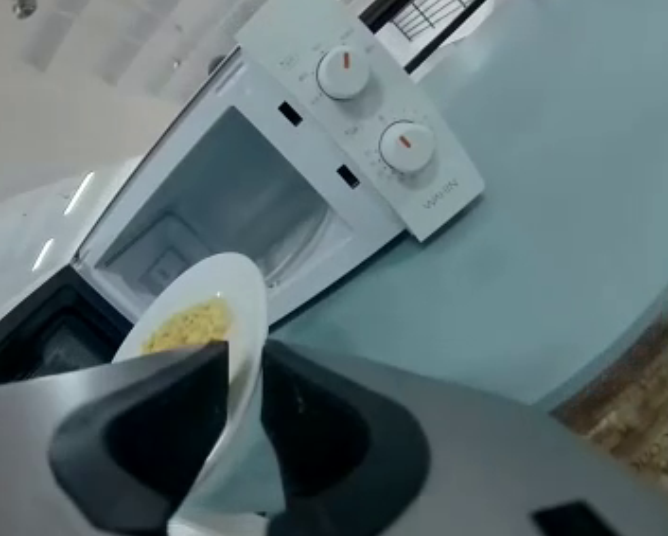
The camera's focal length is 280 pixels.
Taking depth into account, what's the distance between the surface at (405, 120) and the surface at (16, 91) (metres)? 3.651 m
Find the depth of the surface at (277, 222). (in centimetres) 56.2 cm
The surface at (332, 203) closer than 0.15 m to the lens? no
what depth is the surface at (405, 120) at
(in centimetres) 21.3 cm
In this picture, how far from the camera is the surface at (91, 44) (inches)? 73.4 in
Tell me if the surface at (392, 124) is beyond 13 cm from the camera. yes
